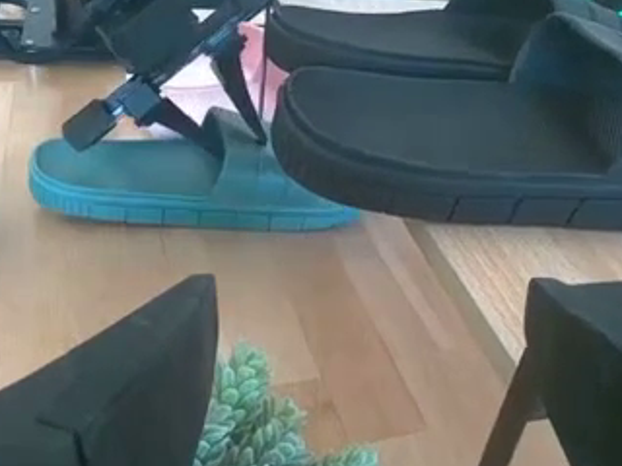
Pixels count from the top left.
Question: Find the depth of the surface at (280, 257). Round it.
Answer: around 47 cm

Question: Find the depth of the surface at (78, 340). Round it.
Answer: around 38 cm

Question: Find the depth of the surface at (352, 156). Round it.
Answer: around 24 cm

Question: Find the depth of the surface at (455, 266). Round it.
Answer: around 23 cm

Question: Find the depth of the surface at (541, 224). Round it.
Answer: around 26 cm

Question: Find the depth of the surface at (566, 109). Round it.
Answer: around 29 cm

